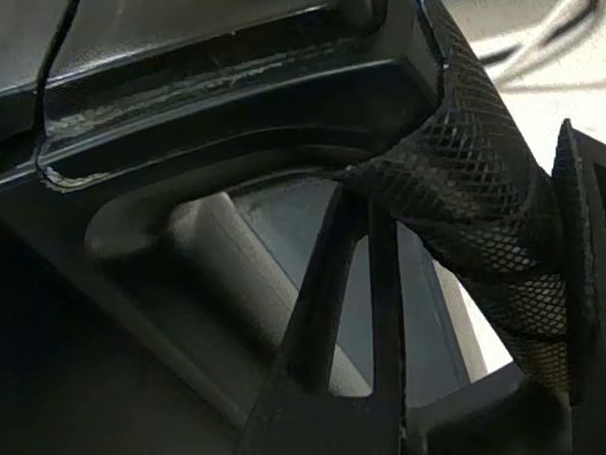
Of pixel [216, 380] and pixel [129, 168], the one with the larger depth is pixel [216, 380].
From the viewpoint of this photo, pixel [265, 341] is 4.8 inches away.
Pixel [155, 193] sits 3.6 inches from the camera.
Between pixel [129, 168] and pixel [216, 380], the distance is 1.7 inches.
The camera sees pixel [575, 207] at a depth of 4.2 inches.
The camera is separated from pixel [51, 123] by 3.4 inches.
